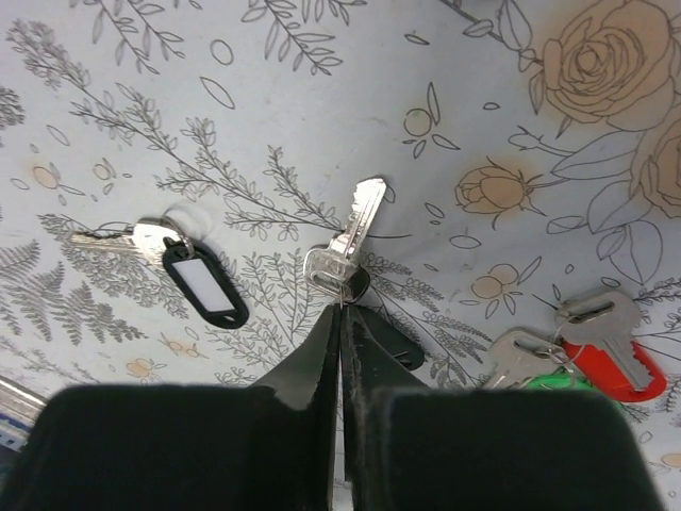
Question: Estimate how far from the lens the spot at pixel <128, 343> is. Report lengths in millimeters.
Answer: Approximately 215 millimeters.

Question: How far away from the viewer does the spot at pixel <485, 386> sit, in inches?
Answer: Its depth is about 6.9 inches.

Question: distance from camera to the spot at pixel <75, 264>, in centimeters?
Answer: Roughly 18.0 centimeters.

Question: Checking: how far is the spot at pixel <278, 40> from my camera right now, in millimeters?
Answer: I'd say 105 millimeters.

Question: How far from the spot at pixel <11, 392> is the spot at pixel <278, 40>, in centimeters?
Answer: approx 32.0 centimeters

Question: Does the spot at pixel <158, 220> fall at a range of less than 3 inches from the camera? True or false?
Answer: false

